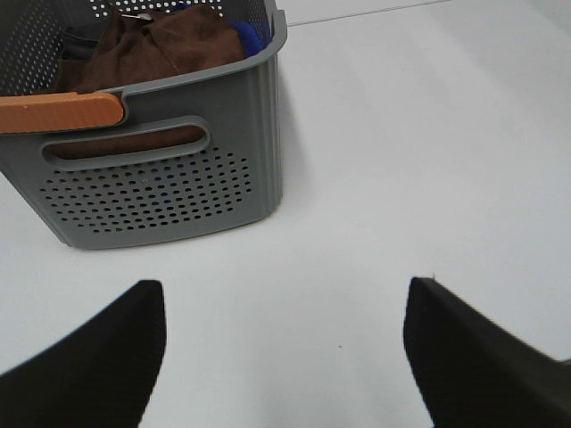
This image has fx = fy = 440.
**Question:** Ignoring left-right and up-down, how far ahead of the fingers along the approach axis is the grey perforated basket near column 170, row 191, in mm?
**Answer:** 251 mm

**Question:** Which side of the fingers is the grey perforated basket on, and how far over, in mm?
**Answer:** 93 mm left

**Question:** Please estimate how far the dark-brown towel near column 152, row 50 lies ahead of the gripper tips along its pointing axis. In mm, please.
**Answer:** 376 mm

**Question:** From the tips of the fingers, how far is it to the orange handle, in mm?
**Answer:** 234 mm

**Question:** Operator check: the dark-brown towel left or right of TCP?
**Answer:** Left

